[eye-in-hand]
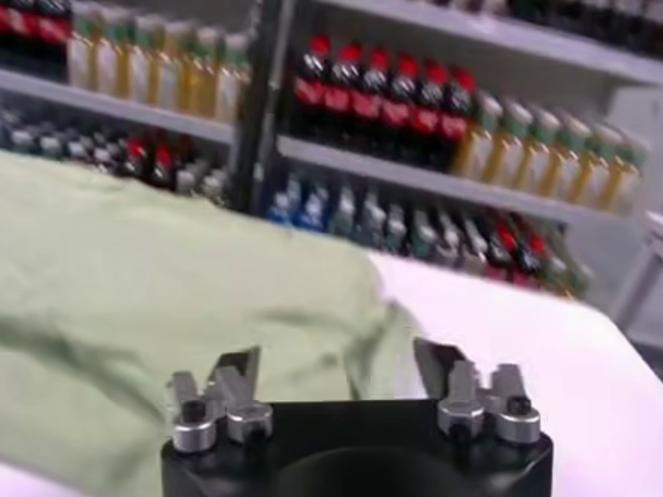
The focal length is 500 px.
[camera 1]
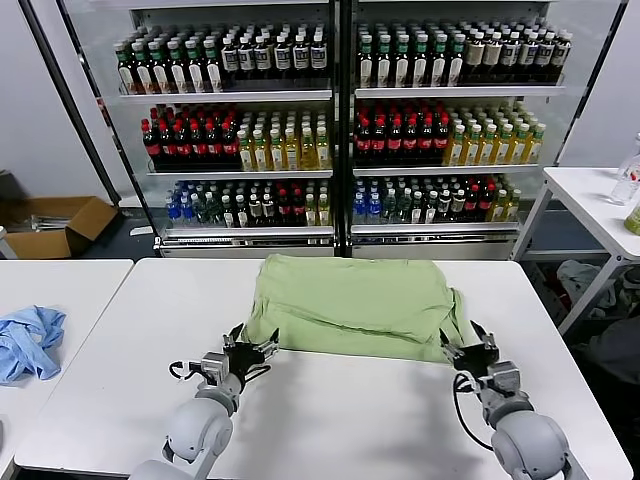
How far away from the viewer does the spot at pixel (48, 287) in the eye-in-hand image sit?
13.5 inches
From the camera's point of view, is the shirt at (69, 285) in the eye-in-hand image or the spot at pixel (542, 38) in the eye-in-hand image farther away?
the spot at pixel (542, 38) in the eye-in-hand image
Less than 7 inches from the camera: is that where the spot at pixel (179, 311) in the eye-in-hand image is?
no
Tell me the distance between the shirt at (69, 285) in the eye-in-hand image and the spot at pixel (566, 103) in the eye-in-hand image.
58.0 inches
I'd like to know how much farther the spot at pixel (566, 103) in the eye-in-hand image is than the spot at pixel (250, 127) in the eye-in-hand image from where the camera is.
13.6 inches
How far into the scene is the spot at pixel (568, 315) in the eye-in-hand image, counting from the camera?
19.5 inches
